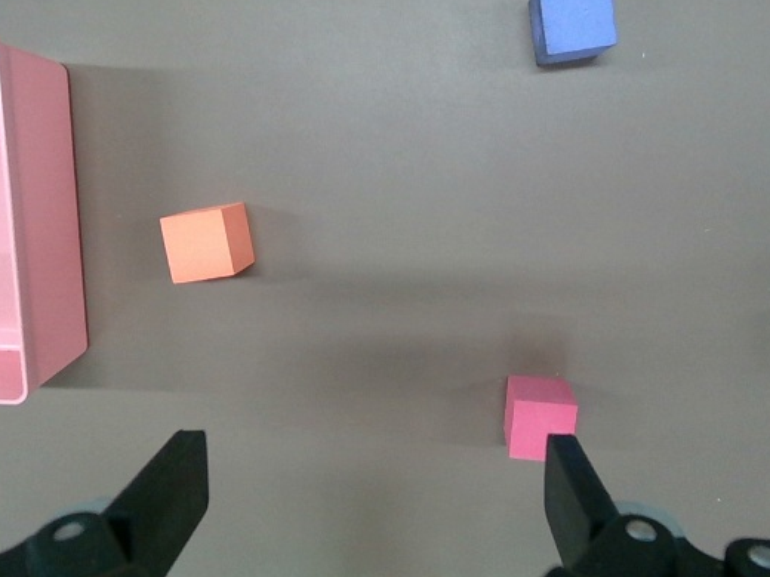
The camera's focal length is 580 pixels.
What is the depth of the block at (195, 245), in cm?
52.7
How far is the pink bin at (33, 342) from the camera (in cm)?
51.1
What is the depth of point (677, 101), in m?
0.538
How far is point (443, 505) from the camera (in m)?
0.611
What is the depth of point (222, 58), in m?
0.556
